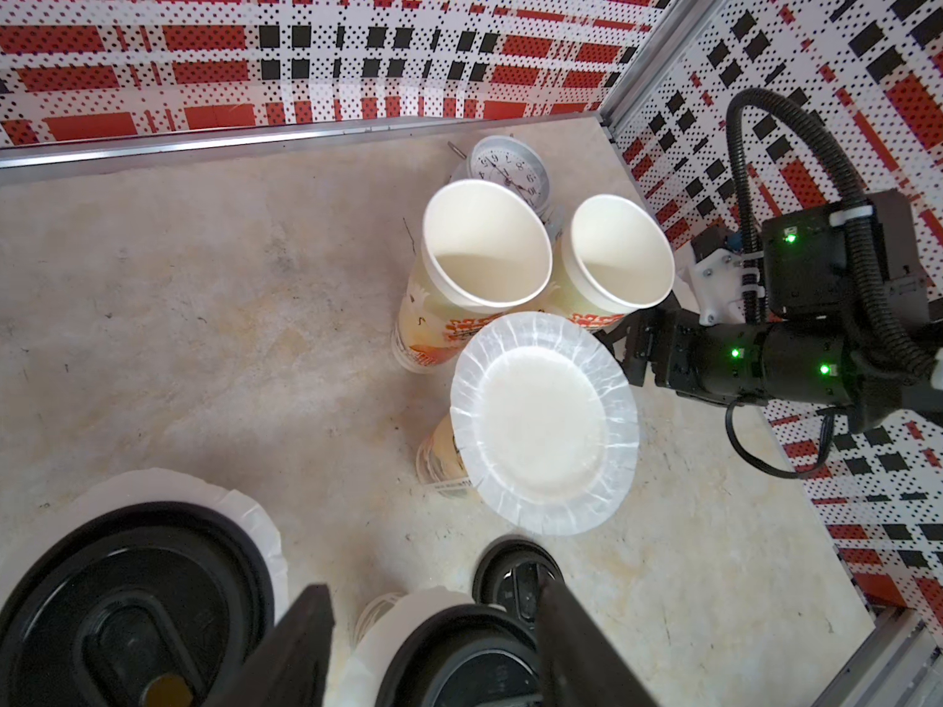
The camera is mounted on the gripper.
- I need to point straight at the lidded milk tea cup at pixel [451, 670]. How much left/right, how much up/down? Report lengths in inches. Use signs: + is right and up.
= (0.3, -3.5)
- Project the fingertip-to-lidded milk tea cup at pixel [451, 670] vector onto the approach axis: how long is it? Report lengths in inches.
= 1.4
